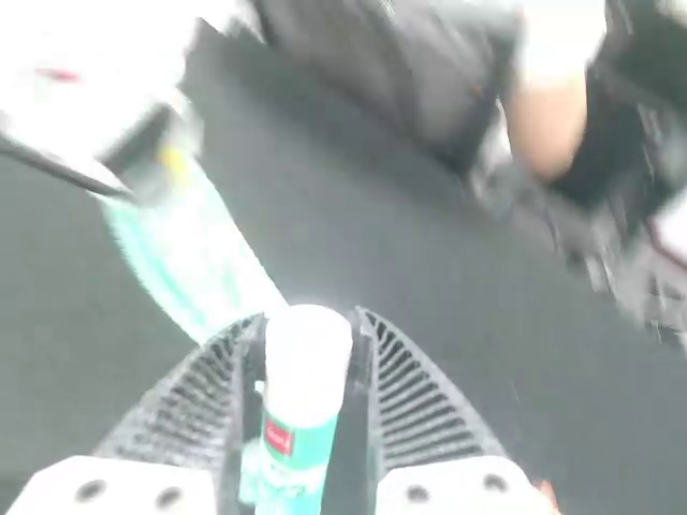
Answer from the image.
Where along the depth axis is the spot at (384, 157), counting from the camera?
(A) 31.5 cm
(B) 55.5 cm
B
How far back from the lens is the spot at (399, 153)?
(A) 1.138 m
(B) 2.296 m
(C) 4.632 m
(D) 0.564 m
D
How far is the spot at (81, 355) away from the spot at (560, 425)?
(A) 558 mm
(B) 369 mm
B
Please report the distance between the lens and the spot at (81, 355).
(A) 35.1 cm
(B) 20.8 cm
A
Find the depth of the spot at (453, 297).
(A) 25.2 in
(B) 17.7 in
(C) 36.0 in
B
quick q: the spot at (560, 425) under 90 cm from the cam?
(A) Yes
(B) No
A
